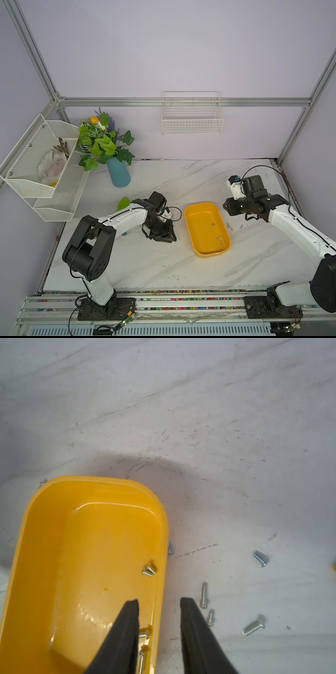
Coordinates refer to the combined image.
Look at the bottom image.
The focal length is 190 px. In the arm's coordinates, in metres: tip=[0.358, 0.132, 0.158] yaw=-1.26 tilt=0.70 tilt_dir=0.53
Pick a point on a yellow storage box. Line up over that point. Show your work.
Yellow storage box: pixel (82, 571)
Where the gripper would land: (180, 573)
Gap right in the picture ~ -0.133 m
Gap up in the picture ~ 0.000 m
Picture right, in the arm's axes = (cos(yaw), sin(yaw)) = (cos(-1.26), sin(-1.26)) = (0.306, -0.952)
Picture up, in the arm's axes = (-sin(yaw), cos(yaw)) = (0.952, 0.306)
Move = gap right * picture right + gap up * picture up = -0.133 * (0.306, -0.952) + 0.000 * (0.952, 0.306) = (-0.041, 0.127) m
New position = tip + move = (0.358, 0.132) + (-0.041, 0.127) = (0.317, 0.259) m
Length of the move = sqrt((-0.041)**2 + 0.127**2) = 0.133 m
Lined up already (within 0.02 m)? 0.133 >= 0.02, so no
